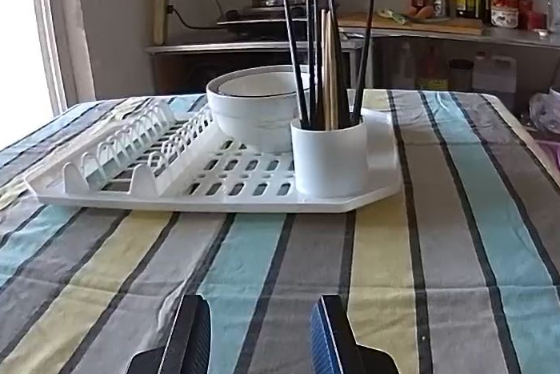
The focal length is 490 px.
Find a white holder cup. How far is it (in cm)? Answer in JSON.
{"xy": [329, 158], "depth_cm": 40.9}
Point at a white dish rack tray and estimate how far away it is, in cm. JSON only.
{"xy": [102, 175], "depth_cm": 50.7}
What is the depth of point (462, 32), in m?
1.227
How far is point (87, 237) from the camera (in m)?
0.415
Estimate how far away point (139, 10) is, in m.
1.540
